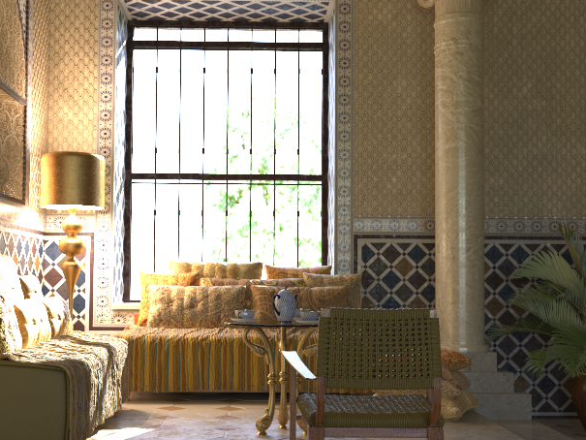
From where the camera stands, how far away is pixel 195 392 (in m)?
9.50

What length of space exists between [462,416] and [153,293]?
12.5ft

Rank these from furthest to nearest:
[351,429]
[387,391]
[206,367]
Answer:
[206,367], [387,391], [351,429]

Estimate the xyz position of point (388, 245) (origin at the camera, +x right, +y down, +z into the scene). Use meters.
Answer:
(1.22, 0.33, 10.97)

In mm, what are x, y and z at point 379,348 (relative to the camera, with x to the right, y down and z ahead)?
(446, 666, 4448)

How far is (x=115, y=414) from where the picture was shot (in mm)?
8493

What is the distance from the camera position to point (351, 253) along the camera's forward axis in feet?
35.9

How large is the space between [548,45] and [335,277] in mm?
4141

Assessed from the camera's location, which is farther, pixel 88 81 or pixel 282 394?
pixel 88 81

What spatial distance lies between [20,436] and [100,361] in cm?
124

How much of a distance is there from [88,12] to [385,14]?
3.83 m

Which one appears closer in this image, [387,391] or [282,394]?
[282,394]

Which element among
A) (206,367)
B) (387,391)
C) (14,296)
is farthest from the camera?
(206,367)

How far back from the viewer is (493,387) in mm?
9764

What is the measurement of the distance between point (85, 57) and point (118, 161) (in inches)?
54.4

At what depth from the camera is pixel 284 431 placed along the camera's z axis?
7617mm

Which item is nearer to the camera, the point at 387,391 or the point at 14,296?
the point at 14,296

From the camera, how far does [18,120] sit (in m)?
9.68

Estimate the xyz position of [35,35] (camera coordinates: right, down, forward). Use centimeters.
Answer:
(-309, -221, 1024)

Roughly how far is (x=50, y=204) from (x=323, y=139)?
402cm

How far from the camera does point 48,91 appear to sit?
10.9m

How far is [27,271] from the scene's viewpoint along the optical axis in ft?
32.6

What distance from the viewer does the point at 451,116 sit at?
10.2 metres
